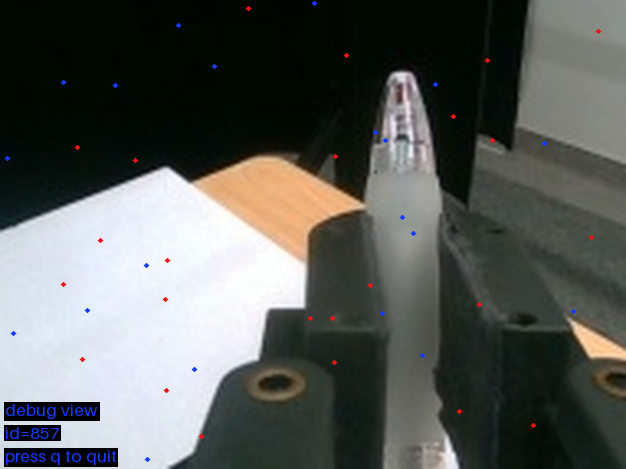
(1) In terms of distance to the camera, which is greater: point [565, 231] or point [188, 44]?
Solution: Point [565, 231]
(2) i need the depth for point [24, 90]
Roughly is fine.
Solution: 3 ft
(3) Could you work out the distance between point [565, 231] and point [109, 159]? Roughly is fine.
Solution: 3 ft
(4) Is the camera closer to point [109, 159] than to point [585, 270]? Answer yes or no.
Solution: Yes
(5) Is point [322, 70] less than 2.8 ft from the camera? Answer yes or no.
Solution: No
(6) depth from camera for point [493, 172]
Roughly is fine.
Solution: 6 ft
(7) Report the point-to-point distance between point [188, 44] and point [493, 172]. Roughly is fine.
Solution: 3 ft
